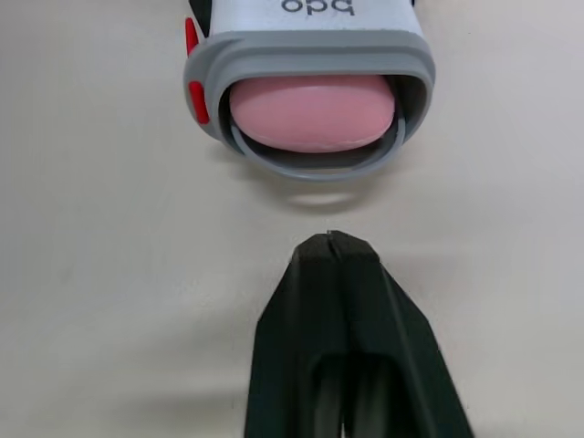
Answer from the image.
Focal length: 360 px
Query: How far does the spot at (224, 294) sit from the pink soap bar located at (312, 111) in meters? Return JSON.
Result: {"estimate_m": 0.058}
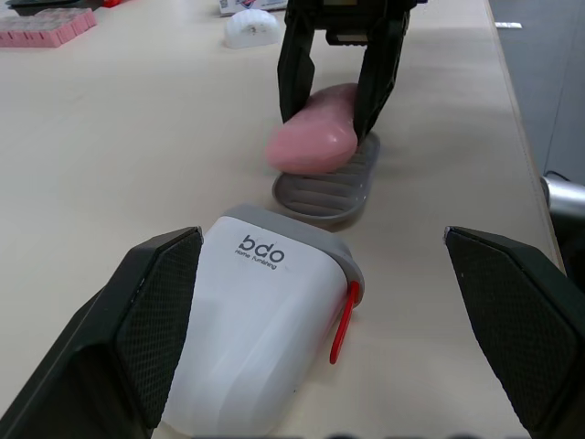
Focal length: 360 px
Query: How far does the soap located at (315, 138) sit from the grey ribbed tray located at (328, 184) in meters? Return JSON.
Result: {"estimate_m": 0.040}
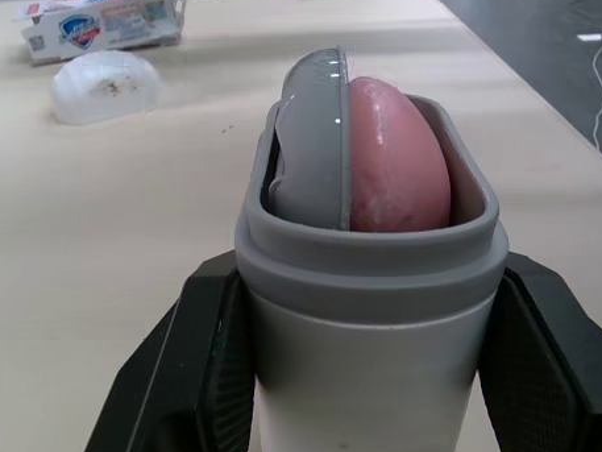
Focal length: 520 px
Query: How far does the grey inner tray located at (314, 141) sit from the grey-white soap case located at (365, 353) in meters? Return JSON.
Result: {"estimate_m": 0.031}
